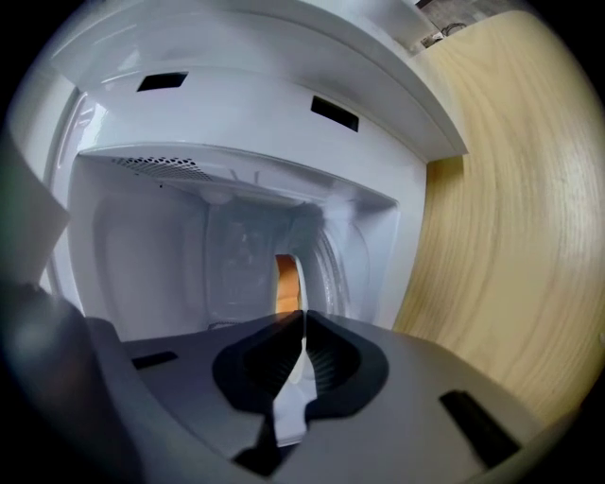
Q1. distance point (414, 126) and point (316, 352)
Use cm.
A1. 15.0 centimetres

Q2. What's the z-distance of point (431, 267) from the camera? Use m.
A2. 0.090 metres

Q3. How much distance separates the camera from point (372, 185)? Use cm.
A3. 6.5 centimetres

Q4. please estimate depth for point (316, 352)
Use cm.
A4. 8.4 centimetres

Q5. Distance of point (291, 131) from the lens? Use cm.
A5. 4.7 centimetres

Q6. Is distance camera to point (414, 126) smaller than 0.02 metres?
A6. No

